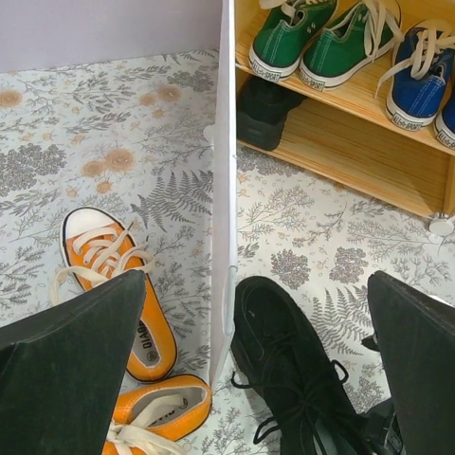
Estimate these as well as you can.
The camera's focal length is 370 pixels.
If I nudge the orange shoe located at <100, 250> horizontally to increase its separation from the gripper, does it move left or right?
Left.
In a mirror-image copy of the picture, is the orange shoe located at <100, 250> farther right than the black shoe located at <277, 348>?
Yes.
